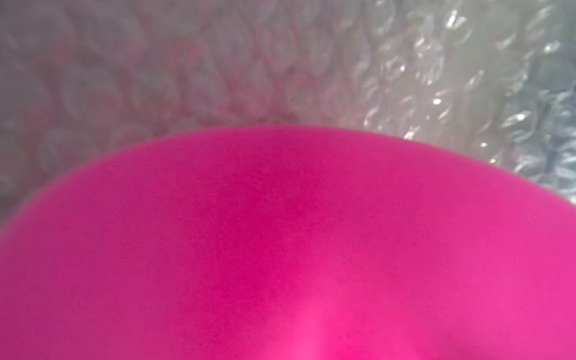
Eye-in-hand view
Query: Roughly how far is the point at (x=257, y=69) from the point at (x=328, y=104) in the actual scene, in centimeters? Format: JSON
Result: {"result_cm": 2.1}
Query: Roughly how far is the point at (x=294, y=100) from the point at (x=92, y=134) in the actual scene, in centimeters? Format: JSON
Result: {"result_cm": 4.2}
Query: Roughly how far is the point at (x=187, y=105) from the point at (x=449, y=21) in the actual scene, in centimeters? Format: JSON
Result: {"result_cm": 6.8}
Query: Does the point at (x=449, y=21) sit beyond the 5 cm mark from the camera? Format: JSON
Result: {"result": true}
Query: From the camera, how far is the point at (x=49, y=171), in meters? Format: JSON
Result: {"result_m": 0.070}
